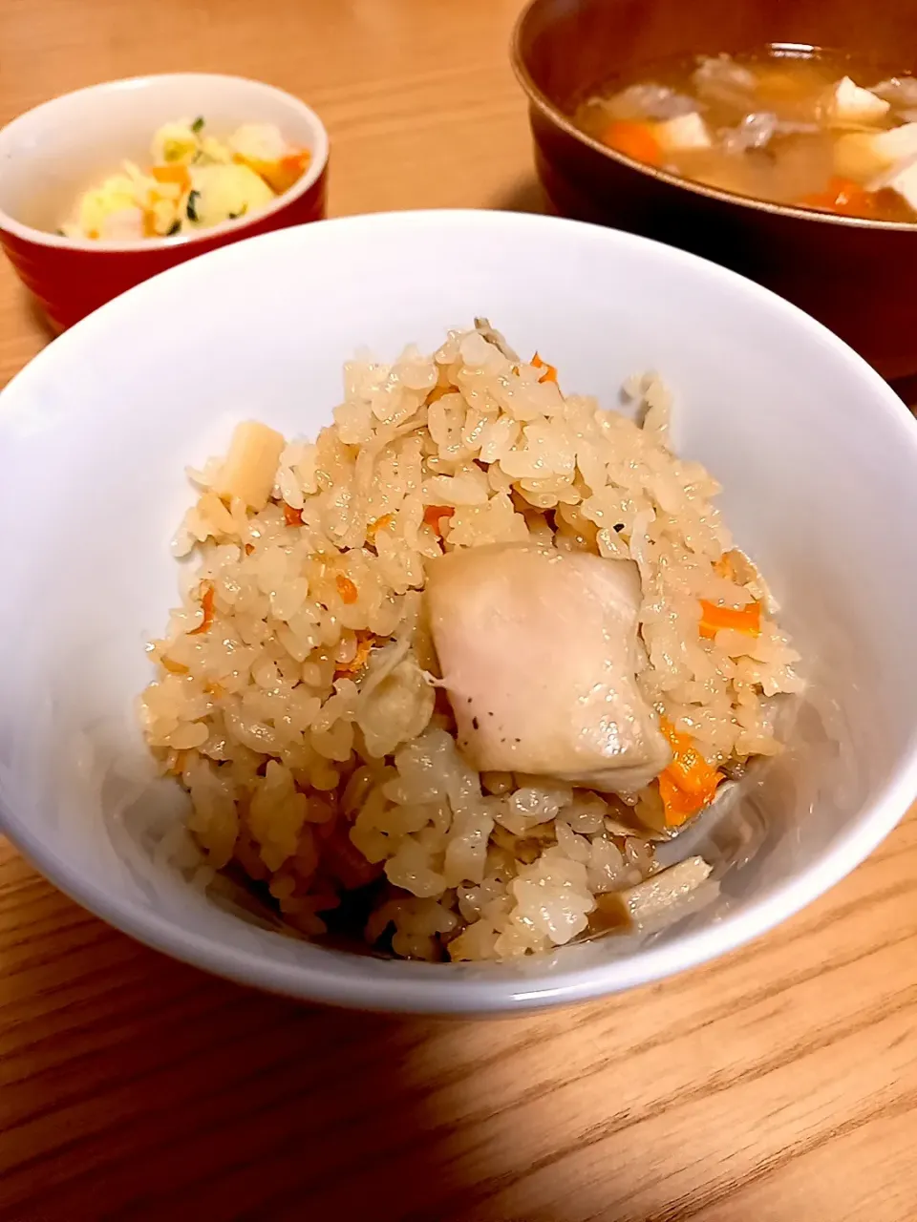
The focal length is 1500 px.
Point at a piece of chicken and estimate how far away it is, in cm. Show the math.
Location: (544, 663)
Edge pixels: (468, 549), (629, 790)
Size in the image = sqrt((629 - 468)^2 + (790 - 549)^2) = 290 px
True size ≈ 3.9 cm
Distance = focal length * true size / size in the image = 1500 * 3.9 / 290 = 20.2 cm
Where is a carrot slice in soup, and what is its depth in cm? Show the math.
Location: (842, 200)
Edge pixels: (802, 197), (876, 201)
Size in the image = sqrt((876 - 802)^2 + (201 - 197)^2) = 74 px
True size ≈ 1.5 cm
Distance = focal length * true size / size in the image = 1500 * 1.5 / 74 = 30.4 cm
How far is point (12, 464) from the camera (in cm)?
20.3
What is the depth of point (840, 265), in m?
0.248
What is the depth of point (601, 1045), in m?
0.210
